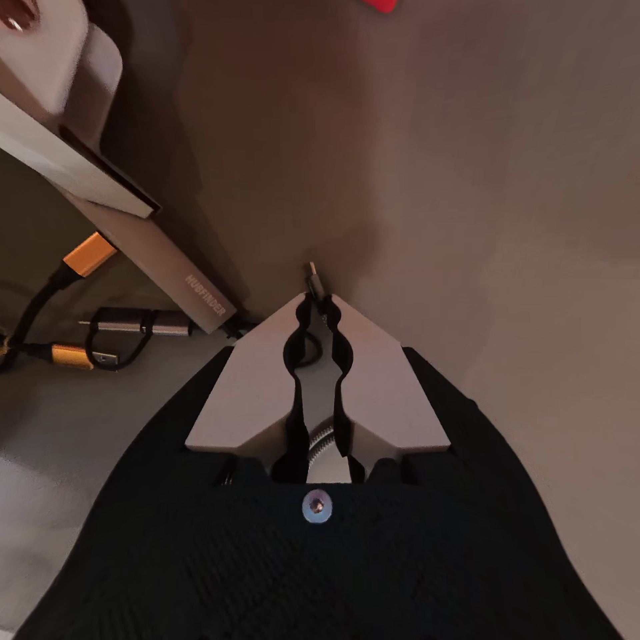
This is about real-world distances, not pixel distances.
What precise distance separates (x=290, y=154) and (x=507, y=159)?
0.12 metres

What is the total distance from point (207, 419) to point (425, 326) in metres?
0.13

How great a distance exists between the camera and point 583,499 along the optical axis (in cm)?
17.4

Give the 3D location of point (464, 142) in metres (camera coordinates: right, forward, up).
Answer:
(0.076, 0.142, 0.094)

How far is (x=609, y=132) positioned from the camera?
13.9cm

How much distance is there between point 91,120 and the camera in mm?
121

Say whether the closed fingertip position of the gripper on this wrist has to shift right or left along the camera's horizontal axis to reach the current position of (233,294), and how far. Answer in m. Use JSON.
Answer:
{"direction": "left", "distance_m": 0.051}

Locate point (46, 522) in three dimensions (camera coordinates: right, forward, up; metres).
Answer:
(-0.187, 0.184, -0.139)

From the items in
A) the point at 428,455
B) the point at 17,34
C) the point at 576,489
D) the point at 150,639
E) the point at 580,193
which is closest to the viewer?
the point at 150,639

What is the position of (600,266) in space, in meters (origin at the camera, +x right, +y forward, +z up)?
(0.157, 0.150, 0.030)

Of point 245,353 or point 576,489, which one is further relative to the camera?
point 576,489

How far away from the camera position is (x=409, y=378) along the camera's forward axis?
0.08 meters

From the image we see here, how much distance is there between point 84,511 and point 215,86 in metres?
0.28

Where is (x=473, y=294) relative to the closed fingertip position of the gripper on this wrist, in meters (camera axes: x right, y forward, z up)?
(0.089, 0.001, 0.001)

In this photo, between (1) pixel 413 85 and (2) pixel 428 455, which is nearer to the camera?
(2) pixel 428 455

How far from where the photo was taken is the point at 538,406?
0.540 feet

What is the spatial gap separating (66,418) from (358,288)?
20.3 centimetres

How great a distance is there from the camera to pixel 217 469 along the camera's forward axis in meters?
0.06

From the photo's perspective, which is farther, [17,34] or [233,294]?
[233,294]

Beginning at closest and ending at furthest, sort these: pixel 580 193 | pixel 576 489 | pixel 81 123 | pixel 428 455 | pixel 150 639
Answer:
pixel 150 639 → pixel 428 455 → pixel 81 123 → pixel 580 193 → pixel 576 489

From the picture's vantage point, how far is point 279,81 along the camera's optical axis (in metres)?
0.14

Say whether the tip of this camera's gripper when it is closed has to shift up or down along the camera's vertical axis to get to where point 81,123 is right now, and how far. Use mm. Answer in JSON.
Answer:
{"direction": "up", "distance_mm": 73}

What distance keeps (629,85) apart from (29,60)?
0.855 ft

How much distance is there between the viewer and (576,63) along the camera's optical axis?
5.30 inches

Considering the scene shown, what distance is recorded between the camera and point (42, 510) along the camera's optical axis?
0.18 metres

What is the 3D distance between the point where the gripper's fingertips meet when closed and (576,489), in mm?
207
